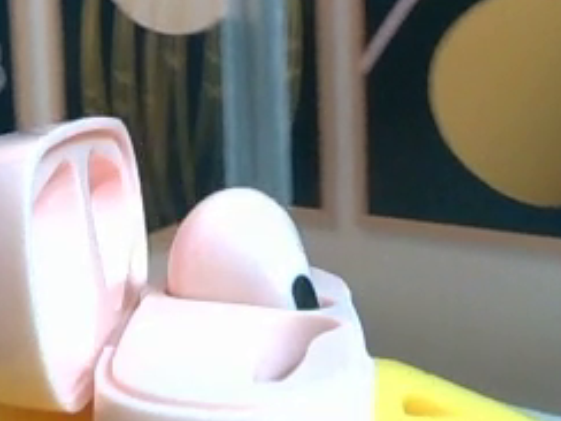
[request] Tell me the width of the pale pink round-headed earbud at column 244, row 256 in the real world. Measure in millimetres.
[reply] Looks like 12 mm.
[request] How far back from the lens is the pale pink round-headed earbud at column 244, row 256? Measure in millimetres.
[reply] It's about 82 mm away.
